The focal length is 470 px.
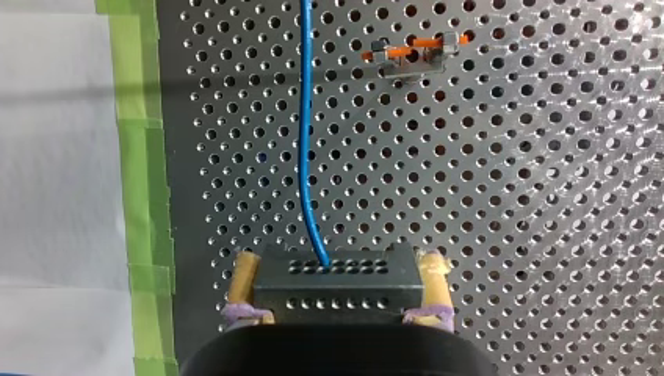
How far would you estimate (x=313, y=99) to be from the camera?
345 mm

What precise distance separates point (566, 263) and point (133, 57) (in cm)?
35.9

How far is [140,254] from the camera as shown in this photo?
1.311ft

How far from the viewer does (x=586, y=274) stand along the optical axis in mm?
343

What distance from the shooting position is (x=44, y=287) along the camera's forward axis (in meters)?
0.42

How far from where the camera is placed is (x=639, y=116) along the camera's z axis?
0.32 metres

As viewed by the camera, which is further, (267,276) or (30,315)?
(30,315)

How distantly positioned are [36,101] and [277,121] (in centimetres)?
20.2

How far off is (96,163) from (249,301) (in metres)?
0.34

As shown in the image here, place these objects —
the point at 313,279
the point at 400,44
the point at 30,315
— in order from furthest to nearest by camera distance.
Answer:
the point at 30,315 → the point at 400,44 → the point at 313,279

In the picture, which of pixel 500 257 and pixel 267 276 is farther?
pixel 500 257

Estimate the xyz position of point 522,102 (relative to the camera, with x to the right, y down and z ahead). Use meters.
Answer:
(0.130, -0.068, 0.326)

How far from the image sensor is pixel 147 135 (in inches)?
14.71

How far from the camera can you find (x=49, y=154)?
0.39 m

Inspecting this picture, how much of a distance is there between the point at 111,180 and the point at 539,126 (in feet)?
1.09

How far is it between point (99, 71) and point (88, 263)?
16.3 cm

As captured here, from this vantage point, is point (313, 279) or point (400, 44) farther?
point (400, 44)

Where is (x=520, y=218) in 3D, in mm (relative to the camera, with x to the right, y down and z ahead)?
(135, 12, 342)

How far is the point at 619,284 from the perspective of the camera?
340mm

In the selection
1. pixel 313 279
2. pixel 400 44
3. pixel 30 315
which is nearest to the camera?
pixel 313 279

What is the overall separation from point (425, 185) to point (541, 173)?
8.0 cm

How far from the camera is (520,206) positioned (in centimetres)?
34.0

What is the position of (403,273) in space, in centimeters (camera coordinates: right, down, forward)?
(1.6, 1.6, 10.6)
